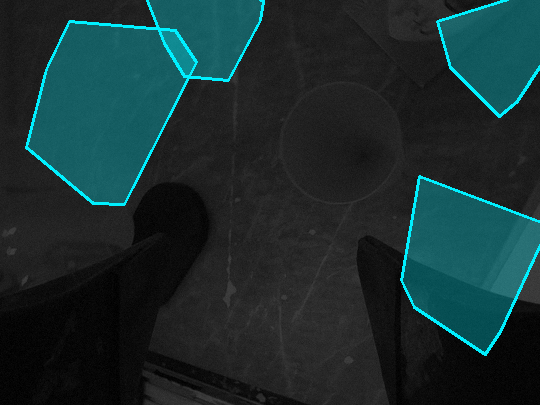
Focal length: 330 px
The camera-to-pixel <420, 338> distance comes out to 85 mm.
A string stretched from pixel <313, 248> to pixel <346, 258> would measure 42 mm.
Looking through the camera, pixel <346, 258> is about 392 mm away.
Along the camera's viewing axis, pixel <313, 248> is 408 mm out.
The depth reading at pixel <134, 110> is 515 mm.
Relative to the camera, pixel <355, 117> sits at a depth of 269 mm.
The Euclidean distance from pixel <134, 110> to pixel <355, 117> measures 384 mm.
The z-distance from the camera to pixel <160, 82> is 493 mm.
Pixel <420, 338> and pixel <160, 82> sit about 506 mm from each other.
